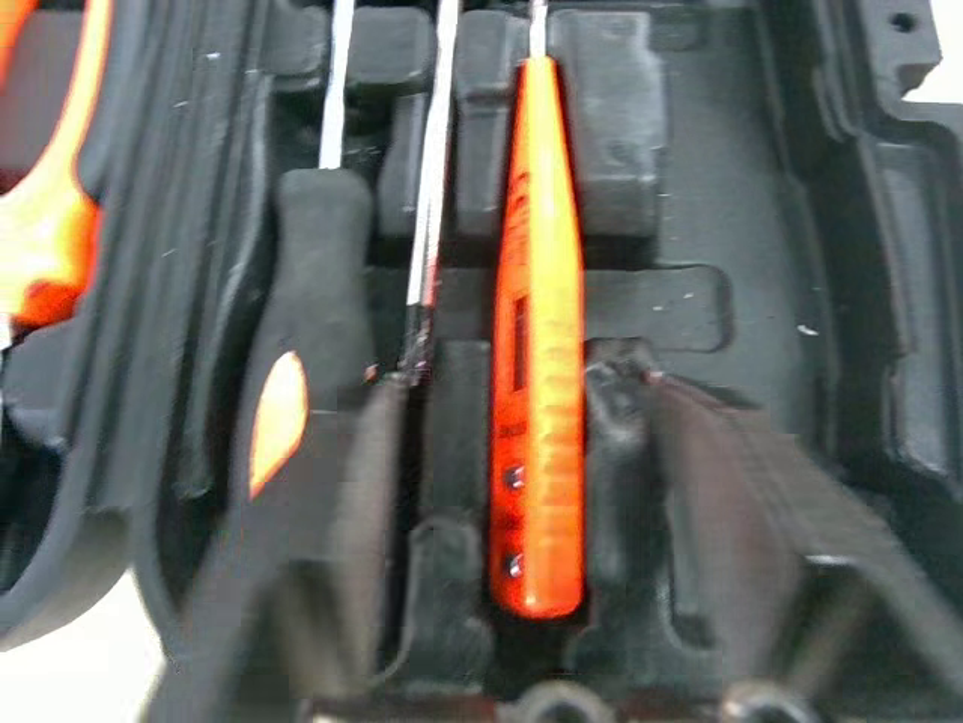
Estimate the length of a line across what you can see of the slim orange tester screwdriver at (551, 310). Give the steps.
Actual span ≈ 1.7 cm
Edge pixels: (494, 310), (584, 310)
Apparent span = 584 - 494 = 90 px
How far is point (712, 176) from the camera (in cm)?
13.3
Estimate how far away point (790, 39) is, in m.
0.129
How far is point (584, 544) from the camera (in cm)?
9.7
